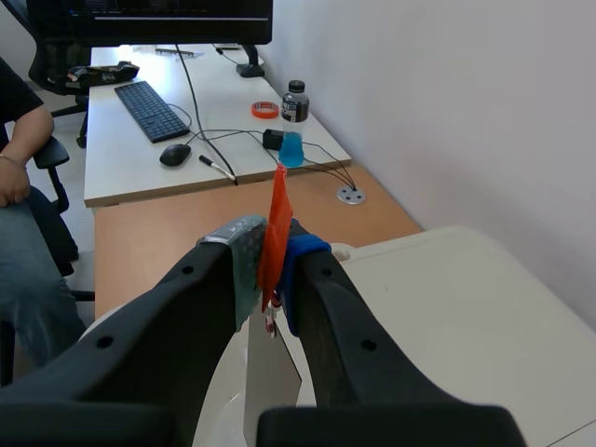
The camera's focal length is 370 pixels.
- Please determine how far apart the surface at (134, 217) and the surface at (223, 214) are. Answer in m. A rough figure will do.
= 0.20
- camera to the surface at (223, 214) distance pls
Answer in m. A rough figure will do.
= 0.85
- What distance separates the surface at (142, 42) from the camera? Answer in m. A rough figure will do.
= 1.13
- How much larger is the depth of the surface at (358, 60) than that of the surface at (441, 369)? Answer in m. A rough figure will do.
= 0.60
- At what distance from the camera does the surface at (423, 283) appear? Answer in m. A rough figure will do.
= 0.46
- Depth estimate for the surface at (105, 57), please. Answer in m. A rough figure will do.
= 1.51
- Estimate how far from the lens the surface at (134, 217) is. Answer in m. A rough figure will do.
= 0.82
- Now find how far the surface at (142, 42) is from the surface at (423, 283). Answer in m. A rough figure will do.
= 1.14
